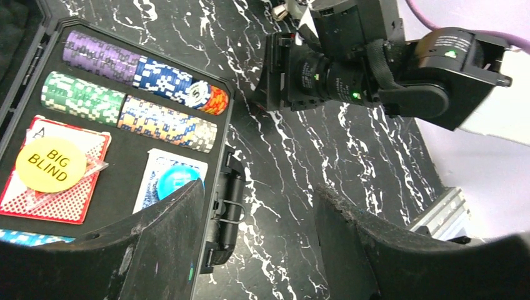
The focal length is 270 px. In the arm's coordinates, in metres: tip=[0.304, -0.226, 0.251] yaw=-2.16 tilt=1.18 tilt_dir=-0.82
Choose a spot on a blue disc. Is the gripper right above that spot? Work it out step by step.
Blue disc: at (181, 174)
Going straight down, the gripper lands at: (167, 204)
Offset right in the image: about -0.002 m
Offset up in the image: about 0.028 m
Image right, in the arm's axes = (cos(yaw), sin(yaw)) = (cos(-2.16), sin(-2.16)) = (-0.556, -0.831)
Image up, in the arm's axes = (-sin(yaw), cos(yaw)) = (0.831, -0.556)
Move = offset right * image right + offset up * image up = -0.002 * (-0.556, -0.831) + 0.028 * (0.831, -0.556) = (0.024, -0.014) m
New position = tip + move = (0.304, -0.226) + (0.024, -0.014) = (0.328, -0.240) m
Length of the move = sqrt(0.024^2 + (-0.014)^2) = 0.028 m
Lined up (within 0.02 m)? 0.028 >= 0.02, so no
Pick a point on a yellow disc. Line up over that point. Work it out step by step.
Yellow disc: at (50, 167)
Going straight down, the gripper lands at: (167, 204)
Offset right in the image: about -0.117 m
Offset up in the image: about 0.025 m
Image right, in the arm's axes = (cos(yaw), sin(yaw)) = (cos(-2.16), sin(-2.16)) = (-0.556, -0.831)
Image up, in the arm's axes = (-sin(yaw), cos(yaw)) = (0.831, -0.556)
Move = offset right * image right + offset up * image up = -0.117 * (-0.556, -0.831) + 0.025 * (0.831, -0.556) = (0.086, 0.083) m
New position = tip + move = (0.304, -0.226) + (0.086, 0.083) = (0.390, -0.143) m
Length of the move = sqrt(0.086^2 + 0.083^2) = 0.120 m
Lined up already (within 0.02 m)? 0.120 >= 0.02, so no
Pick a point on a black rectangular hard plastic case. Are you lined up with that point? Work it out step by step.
Black rectangular hard plastic case: at (37, 59)
Going straight down, the gripper lands at: (167, 204)
Offset right in the image: about -0.146 m
Offset up in the image: about 0.134 m
Image right, in the arm's axes = (cos(yaw), sin(yaw)) = (cos(-2.16), sin(-2.16)) = (-0.556, -0.831)
Image up, in the arm's axes = (-sin(yaw), cos(yaw)) = (0.831, -0.556)
Move = offset right * image right + offset up * image up = -0.146 * (-0.556, -0.831) + 0.134 * (0.831, -0.556) = (0.193, 0.047) m
New position = tip + move = (0.304, -0.226) + (0.193, 0.047) = (0.497, -0.179) m
Length of the move = sqrt(0.193^2 + 0.047^2) = 0.199 m
Lined up (within 0.02 m)? 0.199 >= 0.02, so no
